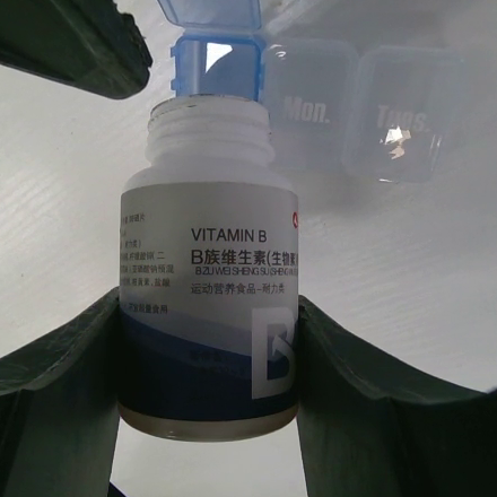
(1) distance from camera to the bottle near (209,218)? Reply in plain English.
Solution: The bottle near (209,218) is at a depth of 10.3cm.
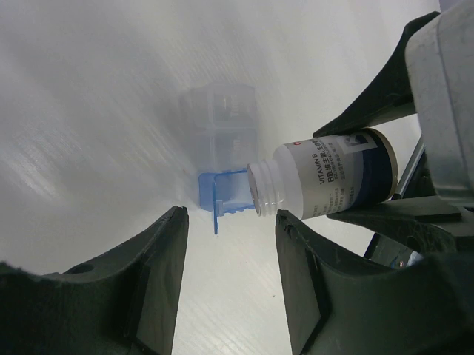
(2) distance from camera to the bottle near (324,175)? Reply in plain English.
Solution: The bottle near (324,175) is at a depth of 16.6cm.
